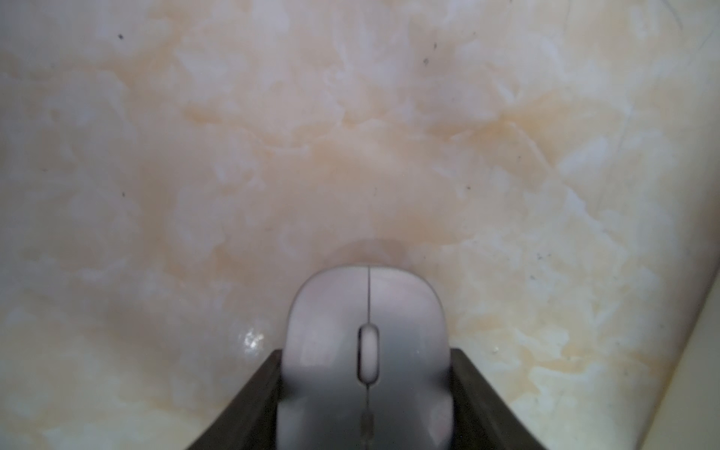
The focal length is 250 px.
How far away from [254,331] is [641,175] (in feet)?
0.575

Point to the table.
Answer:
(351,155)

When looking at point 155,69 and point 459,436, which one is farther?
point 155,69

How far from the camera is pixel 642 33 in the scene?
0.363 ft

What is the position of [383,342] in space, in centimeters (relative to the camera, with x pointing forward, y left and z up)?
(7.9, -0.7, -3.5)

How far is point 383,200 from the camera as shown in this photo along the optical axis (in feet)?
0.345

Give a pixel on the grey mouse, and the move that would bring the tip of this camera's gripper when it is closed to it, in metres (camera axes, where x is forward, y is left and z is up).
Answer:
(331, 331), offset (-0.016, 0.010, 0.018)

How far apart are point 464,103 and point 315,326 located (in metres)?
0.101

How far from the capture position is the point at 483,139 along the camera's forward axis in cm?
10.7

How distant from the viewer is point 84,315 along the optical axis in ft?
0.328

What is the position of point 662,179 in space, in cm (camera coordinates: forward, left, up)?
(10.9, -13.0, 1.7)

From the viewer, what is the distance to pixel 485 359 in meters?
0.105

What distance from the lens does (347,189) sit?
0.344ft

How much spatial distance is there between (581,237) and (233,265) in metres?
0.146

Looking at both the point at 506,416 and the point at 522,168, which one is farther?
the point at 522,168

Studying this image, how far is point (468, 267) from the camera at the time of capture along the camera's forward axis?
0.106 meters

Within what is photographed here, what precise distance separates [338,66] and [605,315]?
0.492ft

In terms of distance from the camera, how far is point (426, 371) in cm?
7.9

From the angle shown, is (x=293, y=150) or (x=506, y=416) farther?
(x=293, y=150)
